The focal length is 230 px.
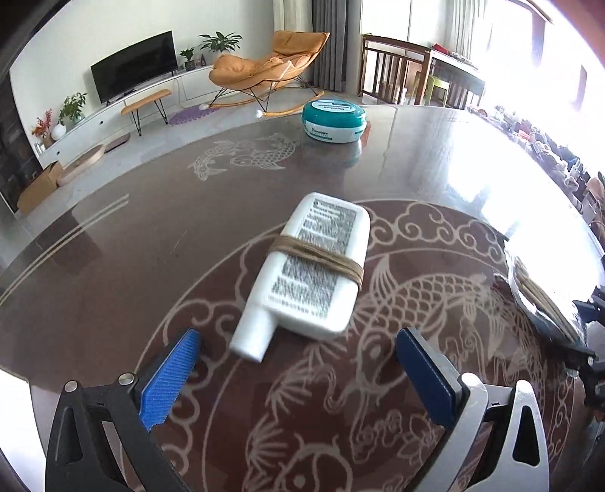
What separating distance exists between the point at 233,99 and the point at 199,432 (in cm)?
234.4

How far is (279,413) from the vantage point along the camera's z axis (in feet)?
0.347

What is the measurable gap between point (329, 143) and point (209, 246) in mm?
199

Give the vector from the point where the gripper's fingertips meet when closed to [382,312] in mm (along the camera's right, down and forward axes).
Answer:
(55, -3, 8)

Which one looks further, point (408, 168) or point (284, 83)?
point (284, 83)

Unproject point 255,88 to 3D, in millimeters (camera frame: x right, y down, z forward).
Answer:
(-297, -1253, 1323)

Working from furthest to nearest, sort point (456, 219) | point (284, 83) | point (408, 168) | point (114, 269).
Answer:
point (284, 83), point (408, 168), point (456, 219), point (114, 269)

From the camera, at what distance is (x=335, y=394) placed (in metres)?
0.112

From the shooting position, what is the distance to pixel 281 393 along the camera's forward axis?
0.369 feet

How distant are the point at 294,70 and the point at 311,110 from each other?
161.0cm

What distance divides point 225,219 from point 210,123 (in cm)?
182.3

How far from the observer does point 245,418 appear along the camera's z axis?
0.341 feet

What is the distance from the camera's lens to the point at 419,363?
0.083 metres

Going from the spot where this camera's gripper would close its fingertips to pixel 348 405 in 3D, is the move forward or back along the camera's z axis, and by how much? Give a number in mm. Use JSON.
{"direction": "back", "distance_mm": 23}

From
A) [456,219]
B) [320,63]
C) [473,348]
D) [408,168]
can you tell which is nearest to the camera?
[473,348]

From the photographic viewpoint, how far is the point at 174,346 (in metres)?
0.087

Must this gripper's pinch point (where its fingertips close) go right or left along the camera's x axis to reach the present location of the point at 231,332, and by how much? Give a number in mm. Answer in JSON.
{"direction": "left", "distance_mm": 39}

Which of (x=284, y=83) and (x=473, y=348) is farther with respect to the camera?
(x=284, y=83)

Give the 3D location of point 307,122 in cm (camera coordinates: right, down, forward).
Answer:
(1.4, -17.4, 25.2)

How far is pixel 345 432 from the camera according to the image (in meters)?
0.099

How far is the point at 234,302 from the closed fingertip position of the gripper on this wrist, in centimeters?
4.2

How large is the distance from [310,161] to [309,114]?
7.1cm

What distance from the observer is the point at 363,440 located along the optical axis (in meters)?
0.095

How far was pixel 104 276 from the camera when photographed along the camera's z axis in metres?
0.155

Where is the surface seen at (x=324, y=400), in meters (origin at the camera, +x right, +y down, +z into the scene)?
(0.016, 0.075, 0.110)

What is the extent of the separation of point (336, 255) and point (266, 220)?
82 millimetres

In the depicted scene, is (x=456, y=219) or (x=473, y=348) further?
(x=456, y=219)
